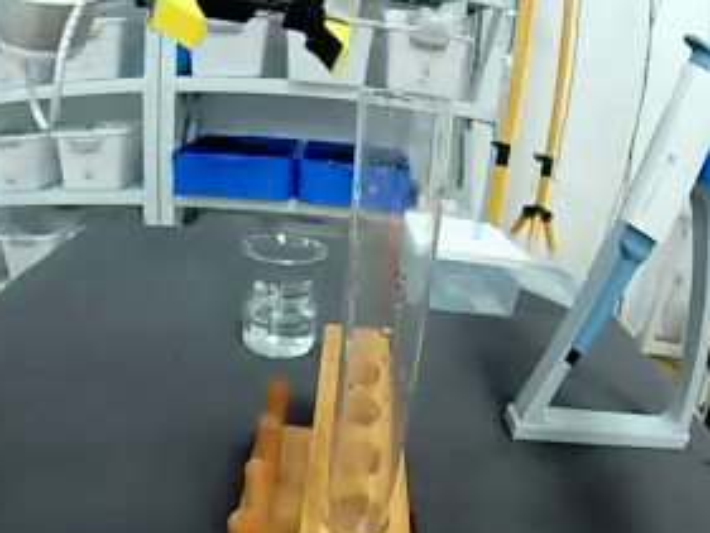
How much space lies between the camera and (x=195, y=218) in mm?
2116

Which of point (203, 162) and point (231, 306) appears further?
point (203, 162)

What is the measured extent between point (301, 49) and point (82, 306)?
139.3 centimetres

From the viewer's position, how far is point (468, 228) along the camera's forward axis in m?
0.60

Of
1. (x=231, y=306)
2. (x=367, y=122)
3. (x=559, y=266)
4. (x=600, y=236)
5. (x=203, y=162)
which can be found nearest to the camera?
(x=367, y=122)

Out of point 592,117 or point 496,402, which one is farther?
point 592,117

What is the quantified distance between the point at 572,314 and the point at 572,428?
87 mm

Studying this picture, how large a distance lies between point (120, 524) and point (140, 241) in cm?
47.4

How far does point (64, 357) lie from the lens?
0.37 m

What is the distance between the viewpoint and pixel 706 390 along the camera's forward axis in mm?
1292

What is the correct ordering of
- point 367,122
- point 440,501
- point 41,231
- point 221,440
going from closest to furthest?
point 367,122 < point 440,501 < point 221,440 < point 41,231

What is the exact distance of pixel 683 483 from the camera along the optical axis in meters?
0.32

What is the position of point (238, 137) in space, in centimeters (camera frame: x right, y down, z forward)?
(-48.0, -56.9, 223.2)

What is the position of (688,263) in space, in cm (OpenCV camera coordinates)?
(177.9, -11.5, 245.8)

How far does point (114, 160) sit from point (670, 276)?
255.9 centimetres

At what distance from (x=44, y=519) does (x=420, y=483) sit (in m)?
0.21

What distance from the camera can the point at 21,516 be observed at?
21.6cm

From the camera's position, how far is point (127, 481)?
25.9cm

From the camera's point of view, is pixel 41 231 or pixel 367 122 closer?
pixel 367 122

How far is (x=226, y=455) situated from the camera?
0.958ft

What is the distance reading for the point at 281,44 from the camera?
5.918 feet

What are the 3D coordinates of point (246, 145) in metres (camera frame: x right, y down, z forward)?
(-0.440, -0.524, 2.196)

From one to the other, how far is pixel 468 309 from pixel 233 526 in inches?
14.81
